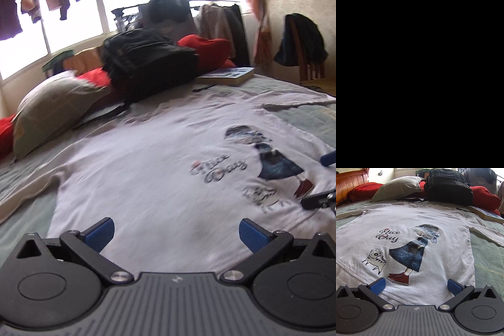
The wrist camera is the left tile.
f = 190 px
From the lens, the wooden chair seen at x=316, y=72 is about 96.9 cm away.
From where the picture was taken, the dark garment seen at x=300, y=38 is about 79.3 cm away.
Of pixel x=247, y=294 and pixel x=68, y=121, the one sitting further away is pixel x=68, y=121.
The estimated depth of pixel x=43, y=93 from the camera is 64.6 cm.
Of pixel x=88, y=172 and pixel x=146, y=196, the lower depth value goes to pixel x=146, y=196.
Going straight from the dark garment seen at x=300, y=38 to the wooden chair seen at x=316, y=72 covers 32.4 cm.
